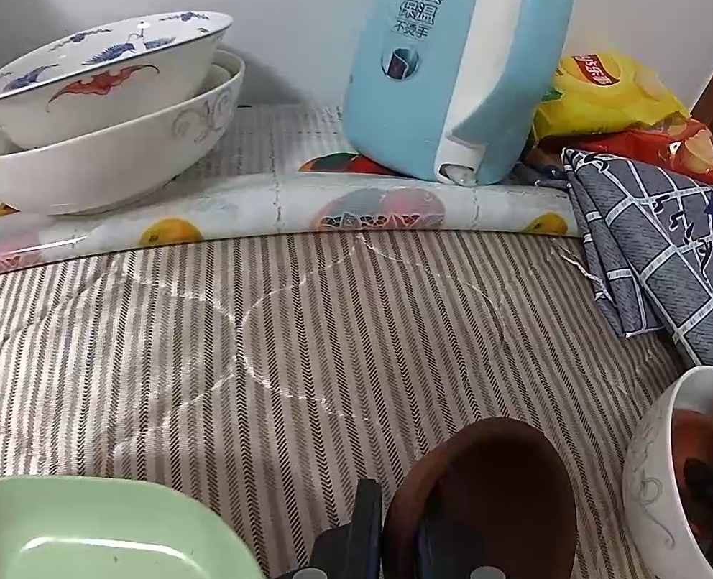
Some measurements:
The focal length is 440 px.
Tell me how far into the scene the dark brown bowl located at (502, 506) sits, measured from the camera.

Close to 114 millimetres.

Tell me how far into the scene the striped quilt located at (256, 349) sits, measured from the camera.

Close to 210 millimetres.

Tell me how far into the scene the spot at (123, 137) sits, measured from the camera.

Close to 193 millimetres.

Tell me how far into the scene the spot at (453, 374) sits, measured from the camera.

Close to 218 millimetres.

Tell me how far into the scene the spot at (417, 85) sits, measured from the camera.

Close to 266 millimetres.

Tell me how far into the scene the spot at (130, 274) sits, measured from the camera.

Close to 231 millimetres.

